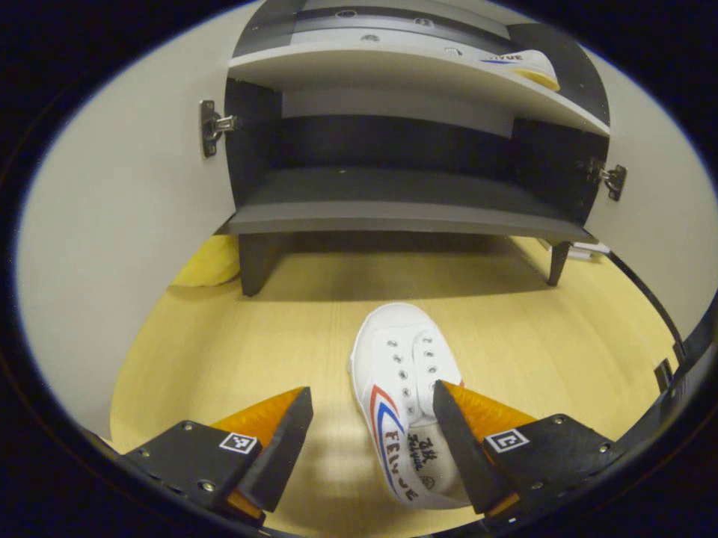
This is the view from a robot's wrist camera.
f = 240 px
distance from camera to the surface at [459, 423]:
8.3 centimeters.
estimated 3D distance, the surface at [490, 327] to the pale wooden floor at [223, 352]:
30.1 centimeters.
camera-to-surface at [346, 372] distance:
20.4 centimeters.
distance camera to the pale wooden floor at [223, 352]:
21.5 centimeters.
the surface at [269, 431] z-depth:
7.8 centimeters.
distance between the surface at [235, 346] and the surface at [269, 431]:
17.3 centimeters.
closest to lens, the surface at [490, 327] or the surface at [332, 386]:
The surface at [332, 386].
